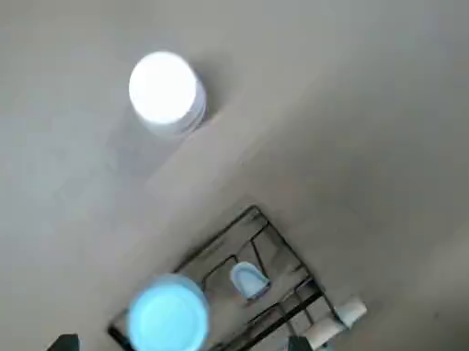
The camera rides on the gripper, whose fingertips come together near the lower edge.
- L/R of the blue cup @ (170, 320) w.r.t. gripper: left
- forward reach from the fingertips to the blue cup @ (170, 320): 9 cm
- axial distance tip to the white cup @ (166, 89): 16 cm
- horizontal and vertical TCP correction for the white cup @ (166, 89): left: 3 cm / up: 14 cm
